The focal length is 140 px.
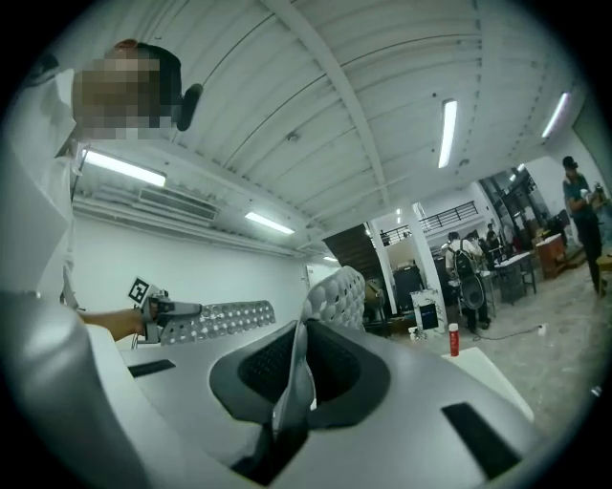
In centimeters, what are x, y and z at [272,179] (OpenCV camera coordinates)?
(-50.2, -102.6, 204.3)

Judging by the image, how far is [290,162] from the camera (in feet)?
5.97

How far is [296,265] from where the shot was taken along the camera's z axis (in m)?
5.02

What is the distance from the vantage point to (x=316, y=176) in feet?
7.01

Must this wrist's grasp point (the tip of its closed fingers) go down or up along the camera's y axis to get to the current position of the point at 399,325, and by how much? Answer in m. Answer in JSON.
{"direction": "down", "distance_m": 1.531}

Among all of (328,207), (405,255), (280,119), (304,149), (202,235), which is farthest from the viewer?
(405,255)

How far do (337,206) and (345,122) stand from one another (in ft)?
5.07

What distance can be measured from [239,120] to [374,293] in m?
3.46

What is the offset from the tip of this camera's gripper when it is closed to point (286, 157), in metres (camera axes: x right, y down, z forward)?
(-0.242, -1.239, 1.617)

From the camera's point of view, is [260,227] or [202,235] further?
[260,227]

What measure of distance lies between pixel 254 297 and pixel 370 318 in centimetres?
275.8

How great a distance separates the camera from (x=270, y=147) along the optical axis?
154.2cm

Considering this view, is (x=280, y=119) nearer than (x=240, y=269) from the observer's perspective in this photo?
Yes

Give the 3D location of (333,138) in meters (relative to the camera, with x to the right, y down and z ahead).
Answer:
(0.349, -1.350, 1.547)

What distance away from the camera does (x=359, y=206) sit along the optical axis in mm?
3159

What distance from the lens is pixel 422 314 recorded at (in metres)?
1.90

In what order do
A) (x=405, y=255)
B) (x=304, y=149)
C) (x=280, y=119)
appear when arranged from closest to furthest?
1. (x=280, y=119)
2. (x=304, y=149)
3. (x=405, y=255)

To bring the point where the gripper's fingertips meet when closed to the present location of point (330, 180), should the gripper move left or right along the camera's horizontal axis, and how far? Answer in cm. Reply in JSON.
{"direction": "right", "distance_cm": 42.3}

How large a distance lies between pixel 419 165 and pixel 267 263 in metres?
4.14

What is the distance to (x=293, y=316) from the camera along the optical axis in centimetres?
412.8

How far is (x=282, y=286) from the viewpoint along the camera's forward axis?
417.9 centimetres

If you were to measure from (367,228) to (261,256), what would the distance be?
3.01m

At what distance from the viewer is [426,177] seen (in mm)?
2296

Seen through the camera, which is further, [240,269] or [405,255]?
[405,255]

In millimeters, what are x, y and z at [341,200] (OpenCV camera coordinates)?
(748, -960, 2842)

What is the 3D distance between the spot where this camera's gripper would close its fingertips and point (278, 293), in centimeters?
413.8

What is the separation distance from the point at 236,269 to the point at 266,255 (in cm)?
104.1
